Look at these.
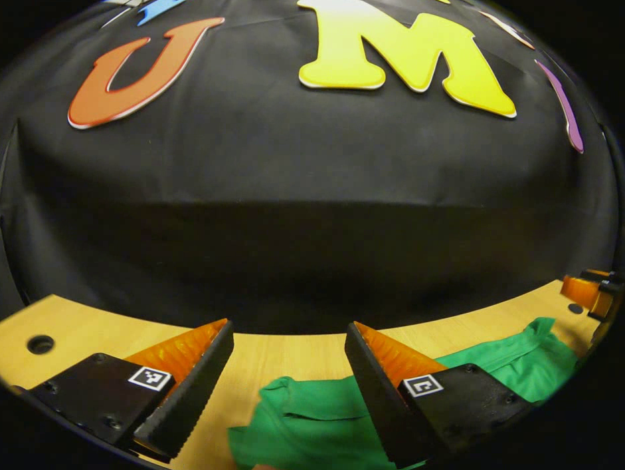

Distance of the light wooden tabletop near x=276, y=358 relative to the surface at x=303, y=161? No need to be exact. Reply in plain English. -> distance from the surface at x=303, y=161 to the light wooden tabletop near x=276, y=358 is roughly 24 cm
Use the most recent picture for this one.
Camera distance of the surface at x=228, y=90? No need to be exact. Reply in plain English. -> The surface at x=228, y=90 appears at a camera distance of 16 cm.
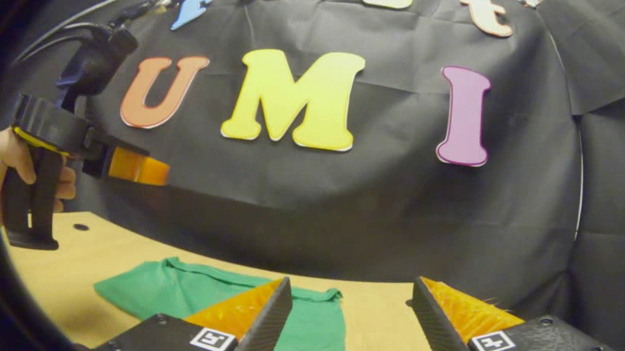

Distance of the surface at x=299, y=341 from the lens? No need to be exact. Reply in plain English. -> The camera sees the surface at x=299, y=341 at a depth of 28 cm.
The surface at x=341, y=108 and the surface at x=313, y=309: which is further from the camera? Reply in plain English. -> Out of the surface at x=341, y=108 and the surface at x=313, y=309, the one further from the camera is the surface at x=341, y=108.
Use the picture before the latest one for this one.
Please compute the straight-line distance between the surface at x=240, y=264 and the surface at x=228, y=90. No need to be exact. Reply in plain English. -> Measured in 3D, the distance from the surface at x=240, y=264 to the surface at x=228, y=90 is 21 cm.
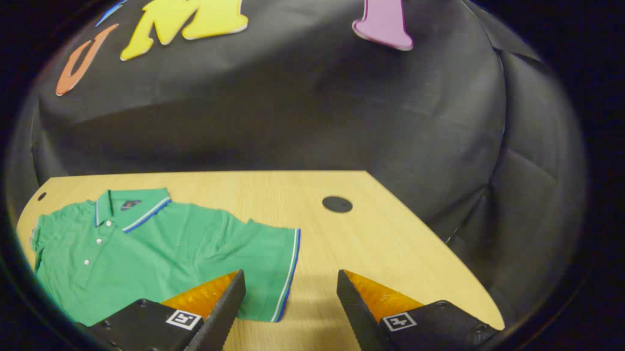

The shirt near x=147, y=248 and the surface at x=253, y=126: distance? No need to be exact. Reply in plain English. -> The real-world distance between the shirt near x=147, y=248 and the surface at x=253, y=126 is approximately 32 cm.
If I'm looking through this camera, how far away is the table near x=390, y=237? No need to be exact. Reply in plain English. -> The camera is separated from the table near x=390, y=237 by 26 cm.
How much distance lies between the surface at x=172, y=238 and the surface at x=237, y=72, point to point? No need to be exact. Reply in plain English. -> The surface at x=237, y=72 lies at a distance from the surface at x=172, y=238 of about 34 cm.
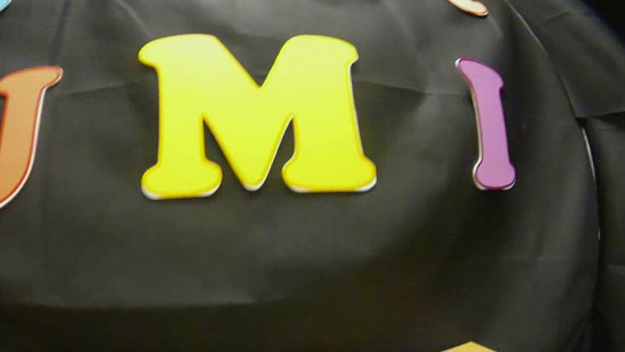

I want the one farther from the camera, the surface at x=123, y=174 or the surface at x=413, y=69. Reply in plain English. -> From the camera's viewpoint, the farther of the surface at x=123, y=174 and the surface at x=413, y=69 is the surface at x=413, y=69.
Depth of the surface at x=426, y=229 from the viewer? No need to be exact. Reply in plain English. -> The surface at x=426, y=229 sits 44 cm from the camera.
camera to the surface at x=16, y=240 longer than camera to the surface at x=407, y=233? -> Nope.
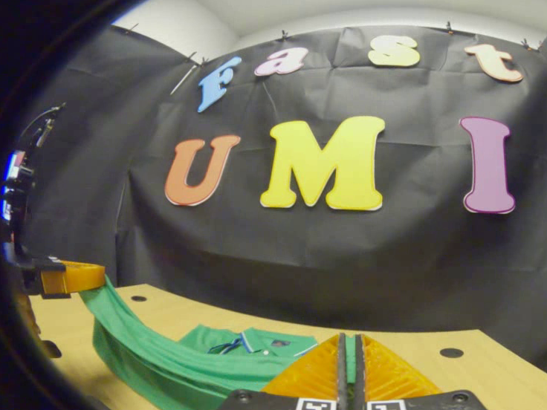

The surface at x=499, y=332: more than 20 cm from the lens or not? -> Yep.
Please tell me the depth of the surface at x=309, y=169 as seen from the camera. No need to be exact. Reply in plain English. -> The scene depth at the surface at x=309, y=169 is 66 cm.
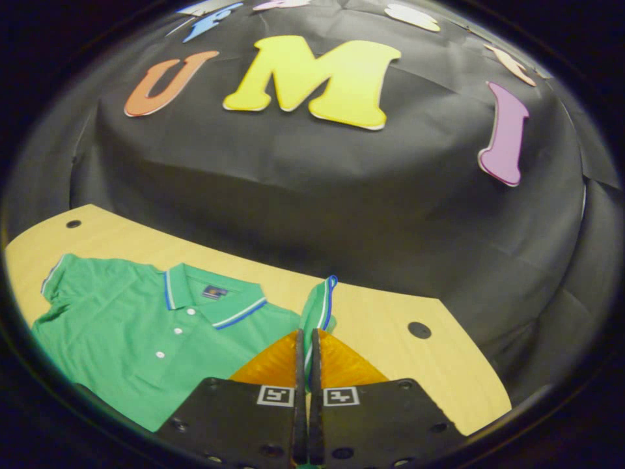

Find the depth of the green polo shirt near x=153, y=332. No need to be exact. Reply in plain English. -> The green polo shirt near x=153, y=332 lies at roughly 17 cm from the camera.
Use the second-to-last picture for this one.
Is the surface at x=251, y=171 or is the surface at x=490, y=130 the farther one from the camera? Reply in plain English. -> For the surface at x=251, y=171 versus the surface at x=490, y=130, the deeper object is the surface at x=251, y=171.
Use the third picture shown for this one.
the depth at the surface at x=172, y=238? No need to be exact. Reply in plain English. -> The distance from the camera to the surface at x=172, y=238 comes out to 19 cm.
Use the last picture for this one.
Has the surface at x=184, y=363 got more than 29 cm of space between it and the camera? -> Nope.
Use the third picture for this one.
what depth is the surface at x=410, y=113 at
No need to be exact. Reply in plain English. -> The z-distance from the camera to the surface at x=410, y=113 is 38 cm.
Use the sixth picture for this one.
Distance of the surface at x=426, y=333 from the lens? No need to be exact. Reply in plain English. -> The surface at x=426, y=333 is at a depth of 31 cm.
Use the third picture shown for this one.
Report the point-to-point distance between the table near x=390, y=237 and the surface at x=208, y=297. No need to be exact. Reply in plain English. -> The table near x=390, y=237 and the surface at x=208, y=297 sit about 26 cm from each other.
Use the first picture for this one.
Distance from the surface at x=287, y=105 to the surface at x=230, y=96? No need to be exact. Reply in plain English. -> The estimated distance from the surface at x=287, y=105 to the surface at x=230, y=96 is 6 cm.
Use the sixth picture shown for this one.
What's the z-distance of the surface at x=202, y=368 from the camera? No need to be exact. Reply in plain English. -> Judging by eye, the surface at x=202, y=368 is 16 cm from the camera.
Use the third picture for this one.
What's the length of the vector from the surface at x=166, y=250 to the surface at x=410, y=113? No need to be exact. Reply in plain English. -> The distance separating the surface at x=166, y=250 and the surface at x=410, y=113 is roughly 53 cm.
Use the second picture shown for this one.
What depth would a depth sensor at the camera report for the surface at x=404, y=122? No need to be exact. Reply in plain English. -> The picture puts the surface at x=404, y=122 at a depth of 56 cm.
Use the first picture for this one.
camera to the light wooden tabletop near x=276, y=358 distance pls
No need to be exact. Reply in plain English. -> The camera sees the light wooden tabletop near x=276, y=358 at a depth of 21 cm.
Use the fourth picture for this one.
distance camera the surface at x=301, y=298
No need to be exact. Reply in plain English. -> Along the camera's viewing axis, the surface at x=301, y=298 is 35 cm out.
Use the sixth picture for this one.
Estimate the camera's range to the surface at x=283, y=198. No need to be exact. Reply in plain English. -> The depth of the surface at x=283, y=198 is 39 cm.
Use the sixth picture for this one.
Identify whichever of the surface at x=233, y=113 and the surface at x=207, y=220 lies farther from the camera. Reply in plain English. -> Of the two, the surface at x=233, y=113 and the surface at x=207, y=220, the farther is the surface at x=207, y=220.
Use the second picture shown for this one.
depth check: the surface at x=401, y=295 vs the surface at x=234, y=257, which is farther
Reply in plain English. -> Between the surface at x=401, y=295 and the surface at x=234, y=257, the more distant from the lens is the surface at x=234, y=257.
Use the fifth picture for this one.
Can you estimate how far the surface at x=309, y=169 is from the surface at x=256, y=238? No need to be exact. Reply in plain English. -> The surface at x=309, y=169 lies at a distance from the surface at x=256, y=238 of about 26 cm.
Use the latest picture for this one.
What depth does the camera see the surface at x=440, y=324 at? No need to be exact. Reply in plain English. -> The surface at x=440, y=324 appears at a camera distance of 34 cm.
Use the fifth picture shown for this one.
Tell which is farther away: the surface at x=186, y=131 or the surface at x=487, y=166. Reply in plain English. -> Ranking the surface at x=186, y=131 and the surface at x=487, y=166 by depth, the farther comes out as the surface at x=186, y=131.
